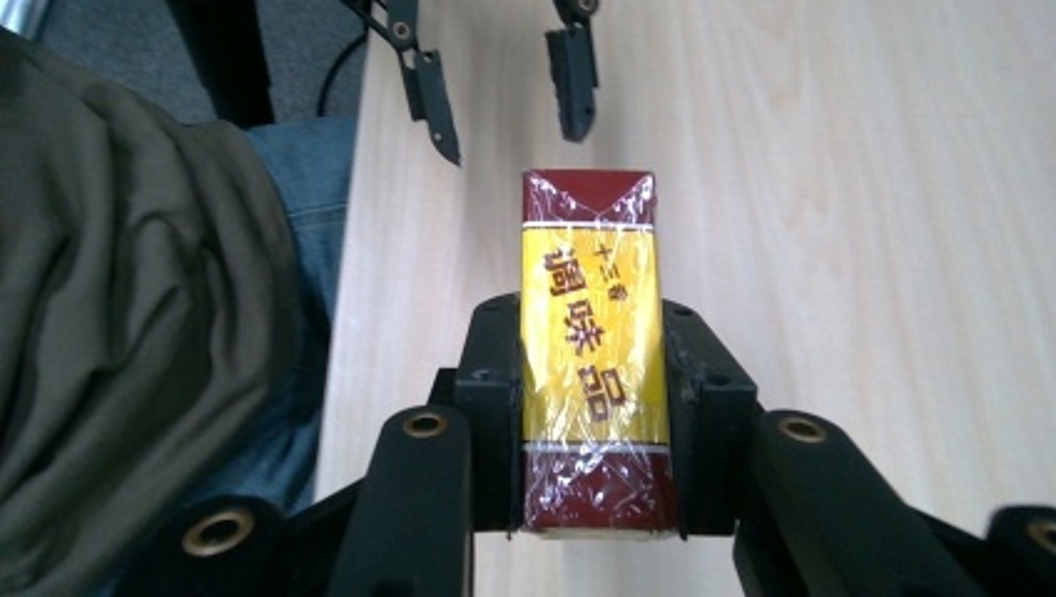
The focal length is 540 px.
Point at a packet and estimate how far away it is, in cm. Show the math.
Location: (598, 488)
Edge pixels: (526, 354), (661, 352)
Span in pixels = √((661 − 526)² + (354 − 352)²) = 135 px
Real span ≈ 2.1 cm
Distance = focal length × real span / span in pixels = 540 × 2.1 / 135 = 8.4 cm
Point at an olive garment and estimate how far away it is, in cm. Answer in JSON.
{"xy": [148, 267], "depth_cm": 29.0}
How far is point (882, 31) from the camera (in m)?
0.347
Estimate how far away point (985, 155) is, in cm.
31.9
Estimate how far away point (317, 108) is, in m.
1.047
